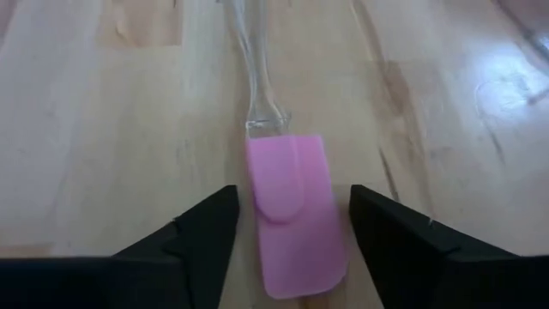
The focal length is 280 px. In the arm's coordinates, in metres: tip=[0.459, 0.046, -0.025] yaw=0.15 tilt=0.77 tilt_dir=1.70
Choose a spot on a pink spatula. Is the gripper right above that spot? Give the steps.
Pink spatula: at (291, 210)
Spot straight below the gripper: (300, 201)
Error right in the picture ≈ -0.005 m
Error up in the picture ≈ -0.008 m
Picture right, in the arm's axes = (cos(yaw), sin(yaw)) = (cos(0.15), sin(0.15)) = (0.989, 0.149)
Picture up, in the arm's axes = (-sin(yaw), cos(yaw)) = (-0.149, 0.989)
Move = error right * picture right + error up * picture up = -0.005 * (0.989, 0.149) + (-0.008) * (-0.149, 0.989) = (-0.004, -0.009) m
Goal = tip + move = (0.459, 0.046) + (-0.004, -0.009) = (0.455, 0.037) m
Length of the move = sqrt((-0.004)^2 + (-0.009)^2) = 0.010 m
Lined up (within 0.02 m)? 0.010 < 0.02, so yes
